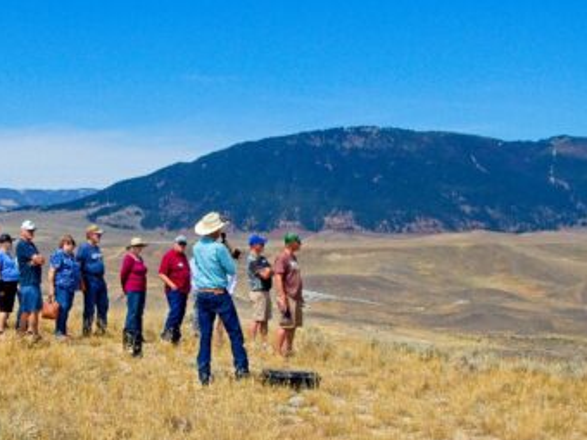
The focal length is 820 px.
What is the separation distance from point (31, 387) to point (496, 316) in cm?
6171

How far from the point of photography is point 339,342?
16.9 meters

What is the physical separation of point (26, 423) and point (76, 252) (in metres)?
7.38

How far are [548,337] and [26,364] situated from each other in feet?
151

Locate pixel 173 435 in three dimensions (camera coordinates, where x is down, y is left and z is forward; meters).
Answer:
(2.12, 1.18, 7.93)

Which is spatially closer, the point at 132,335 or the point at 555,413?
the point at 555,413

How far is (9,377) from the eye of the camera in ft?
35.3

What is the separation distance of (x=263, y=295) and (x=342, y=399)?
3.77m

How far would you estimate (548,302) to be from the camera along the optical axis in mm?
83955

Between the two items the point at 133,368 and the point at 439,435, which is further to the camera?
the point at 133,368

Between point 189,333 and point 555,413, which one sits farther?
point 189,333

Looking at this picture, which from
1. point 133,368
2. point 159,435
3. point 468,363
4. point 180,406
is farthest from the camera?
point 468,363

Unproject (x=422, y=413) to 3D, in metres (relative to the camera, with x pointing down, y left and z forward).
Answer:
(2.33, -1.50, 10.25)

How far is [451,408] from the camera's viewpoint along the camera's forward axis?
1067cm

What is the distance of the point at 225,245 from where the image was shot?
11.1 metres

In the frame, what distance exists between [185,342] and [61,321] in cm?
251

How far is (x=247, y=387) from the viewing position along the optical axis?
10.8 metres

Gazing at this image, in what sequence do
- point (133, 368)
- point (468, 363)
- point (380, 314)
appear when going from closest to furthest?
point (133, 368) → point (468, 363) → point (380, 314)

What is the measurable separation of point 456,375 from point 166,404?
5.44m

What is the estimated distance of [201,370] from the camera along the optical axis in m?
10.8

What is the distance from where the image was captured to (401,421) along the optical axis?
385 inches

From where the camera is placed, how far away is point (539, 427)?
31.5ft

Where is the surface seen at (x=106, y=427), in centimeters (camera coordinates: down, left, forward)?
(210, 189, 810)
